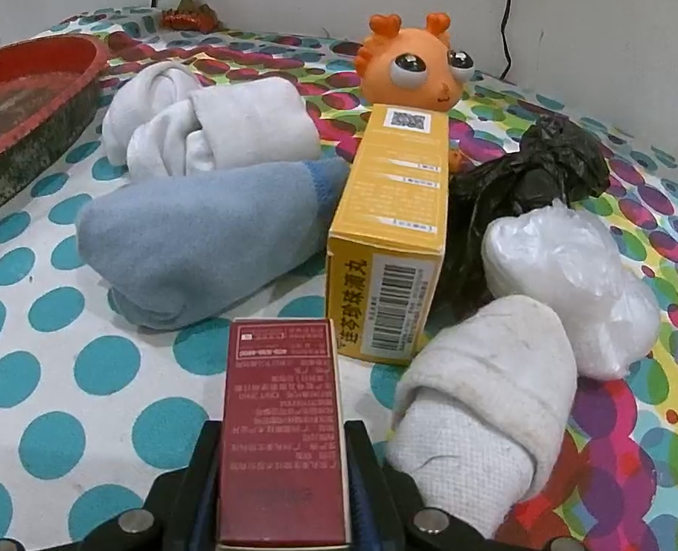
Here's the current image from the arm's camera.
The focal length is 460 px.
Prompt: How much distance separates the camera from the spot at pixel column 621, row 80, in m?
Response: Looks like 0.291 meters.

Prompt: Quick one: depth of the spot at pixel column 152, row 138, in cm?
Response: That's 17.7 centimeters.

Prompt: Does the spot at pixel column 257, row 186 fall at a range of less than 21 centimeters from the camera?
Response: yes

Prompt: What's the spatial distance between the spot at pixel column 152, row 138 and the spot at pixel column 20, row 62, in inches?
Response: 12.8 inches

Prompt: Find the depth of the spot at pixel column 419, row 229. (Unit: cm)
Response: Roughly 11.8 centimeters from the viewpoint.

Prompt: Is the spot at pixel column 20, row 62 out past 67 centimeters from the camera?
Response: no

